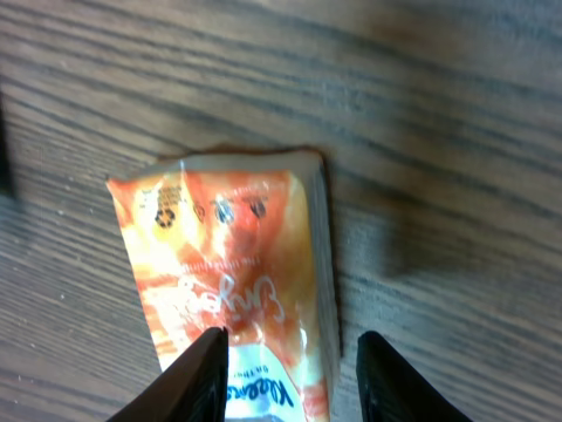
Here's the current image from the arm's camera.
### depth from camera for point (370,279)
11.1 cm

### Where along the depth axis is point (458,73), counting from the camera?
8.6 cm

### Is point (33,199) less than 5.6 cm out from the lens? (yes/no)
no

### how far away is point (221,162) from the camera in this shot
10.2 cm

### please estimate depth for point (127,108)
11.3 cm

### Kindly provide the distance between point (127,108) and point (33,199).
5.5 cm

